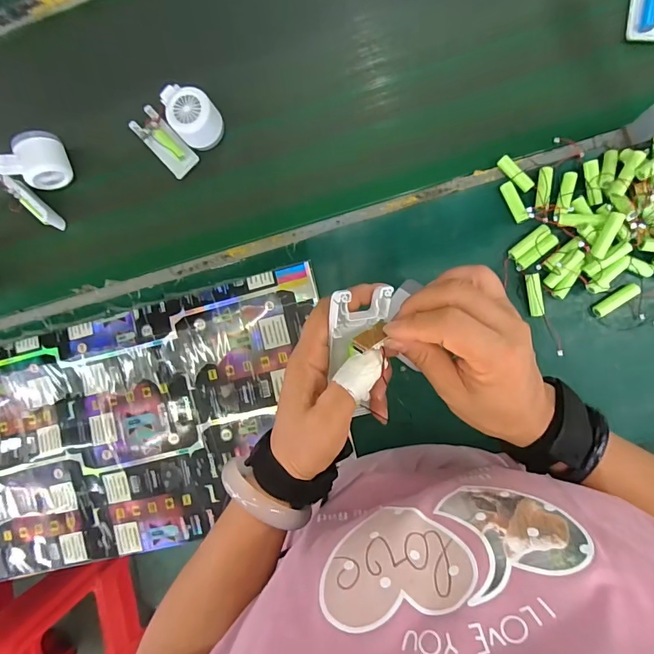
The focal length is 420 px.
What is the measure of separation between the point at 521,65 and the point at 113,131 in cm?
53.7

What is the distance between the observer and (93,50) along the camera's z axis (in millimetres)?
641

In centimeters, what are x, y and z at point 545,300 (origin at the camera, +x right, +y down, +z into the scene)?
(25.4, -3.0, 49.2)

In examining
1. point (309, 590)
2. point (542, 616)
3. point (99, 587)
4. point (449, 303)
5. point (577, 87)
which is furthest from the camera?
point (99, 587)

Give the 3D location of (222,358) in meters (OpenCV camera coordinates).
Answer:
(-0.137, 0.042, 0.548)

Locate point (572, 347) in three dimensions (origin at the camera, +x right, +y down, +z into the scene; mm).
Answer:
(285, 24, 490)

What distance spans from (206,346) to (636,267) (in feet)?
1.702

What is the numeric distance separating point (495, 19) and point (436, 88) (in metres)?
0.096

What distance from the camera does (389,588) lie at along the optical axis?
0.673 feet

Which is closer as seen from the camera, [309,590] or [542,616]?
[542,616]

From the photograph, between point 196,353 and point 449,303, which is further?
point 196,353

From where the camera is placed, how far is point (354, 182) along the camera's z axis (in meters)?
0.609

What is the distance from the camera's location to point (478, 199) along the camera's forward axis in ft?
1.694

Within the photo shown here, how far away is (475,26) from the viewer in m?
0.525

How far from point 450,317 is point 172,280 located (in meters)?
0.432

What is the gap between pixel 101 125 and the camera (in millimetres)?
575

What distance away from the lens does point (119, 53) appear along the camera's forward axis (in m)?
0.641

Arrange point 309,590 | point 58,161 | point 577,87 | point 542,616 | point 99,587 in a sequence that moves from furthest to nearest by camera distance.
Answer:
point 99,587 > point 58,161 > point 577,87 > point 309,590 > point 542,616

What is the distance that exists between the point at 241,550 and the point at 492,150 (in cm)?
55.0

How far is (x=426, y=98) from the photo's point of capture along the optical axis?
0.563m

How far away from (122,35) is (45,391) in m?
0.531

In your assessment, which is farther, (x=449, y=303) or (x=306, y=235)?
(x=306, y=235)

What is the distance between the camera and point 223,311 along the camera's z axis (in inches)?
21.47
